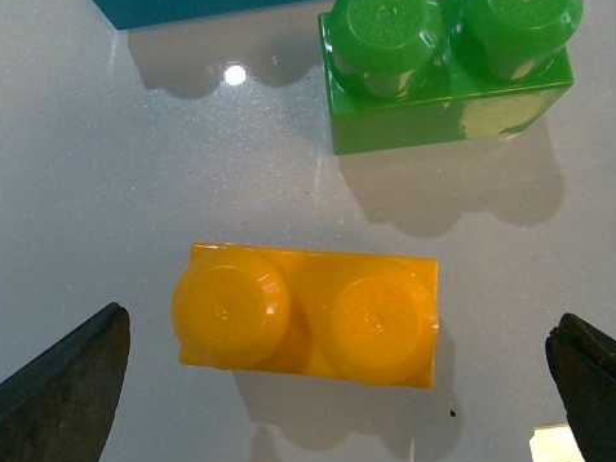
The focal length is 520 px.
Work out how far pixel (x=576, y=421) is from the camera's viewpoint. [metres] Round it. roughly 0.10 m
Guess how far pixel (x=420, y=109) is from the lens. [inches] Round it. roughly 5 in
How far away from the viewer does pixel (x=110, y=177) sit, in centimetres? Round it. roughly 18 cm
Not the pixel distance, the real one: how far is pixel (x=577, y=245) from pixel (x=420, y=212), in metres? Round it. roughly 0.05 m
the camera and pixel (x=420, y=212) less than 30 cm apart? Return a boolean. true
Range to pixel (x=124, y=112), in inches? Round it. roughly 7 in
